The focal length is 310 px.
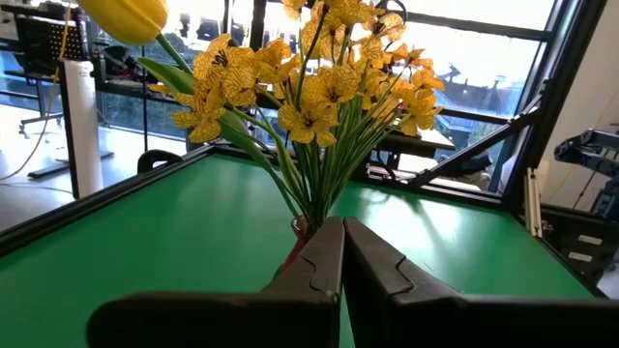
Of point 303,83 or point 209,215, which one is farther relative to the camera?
point 209,215

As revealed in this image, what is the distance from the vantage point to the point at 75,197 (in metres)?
2.156

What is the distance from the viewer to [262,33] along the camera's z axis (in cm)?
110.3

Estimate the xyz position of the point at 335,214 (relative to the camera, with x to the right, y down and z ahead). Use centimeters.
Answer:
(4.2, 6.9, 58.3)

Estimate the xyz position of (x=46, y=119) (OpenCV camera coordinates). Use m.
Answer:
(-2.657, -0.576, 3.097)

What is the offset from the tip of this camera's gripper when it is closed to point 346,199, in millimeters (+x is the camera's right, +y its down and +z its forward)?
(61, 29, 549)

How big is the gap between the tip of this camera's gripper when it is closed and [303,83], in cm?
11.8

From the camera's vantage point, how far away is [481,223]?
0.651 meters

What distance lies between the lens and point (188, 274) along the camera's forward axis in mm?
370

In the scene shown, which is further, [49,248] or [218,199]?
[218,199]

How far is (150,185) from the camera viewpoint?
1.892 feet

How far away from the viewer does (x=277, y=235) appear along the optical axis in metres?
0.483

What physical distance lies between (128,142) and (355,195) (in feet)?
11.180

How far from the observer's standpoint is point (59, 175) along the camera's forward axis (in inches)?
100.06

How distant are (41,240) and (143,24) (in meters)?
0.365

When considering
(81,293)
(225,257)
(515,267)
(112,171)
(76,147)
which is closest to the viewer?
(81,293)

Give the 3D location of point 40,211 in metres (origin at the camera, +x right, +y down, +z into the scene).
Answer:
(-1.785, 0.225, 2.028)

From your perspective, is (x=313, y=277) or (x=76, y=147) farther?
(x=76, y=147)

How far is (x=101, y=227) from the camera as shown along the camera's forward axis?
0.429 meters

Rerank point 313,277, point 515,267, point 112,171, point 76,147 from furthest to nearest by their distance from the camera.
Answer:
point 112,171
point 76,147
point 515,267
point 313,277

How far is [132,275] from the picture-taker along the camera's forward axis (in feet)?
1.155

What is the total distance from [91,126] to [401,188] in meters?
2.093

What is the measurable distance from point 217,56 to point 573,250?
0.932m

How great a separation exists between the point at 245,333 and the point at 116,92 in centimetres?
247.8

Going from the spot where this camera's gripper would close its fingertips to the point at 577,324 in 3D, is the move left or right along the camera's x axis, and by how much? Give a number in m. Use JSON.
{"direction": "right", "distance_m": 0.020}

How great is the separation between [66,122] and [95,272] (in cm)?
210.5

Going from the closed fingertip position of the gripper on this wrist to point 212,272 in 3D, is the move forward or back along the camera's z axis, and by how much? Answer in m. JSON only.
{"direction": "forward", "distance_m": 0.269}
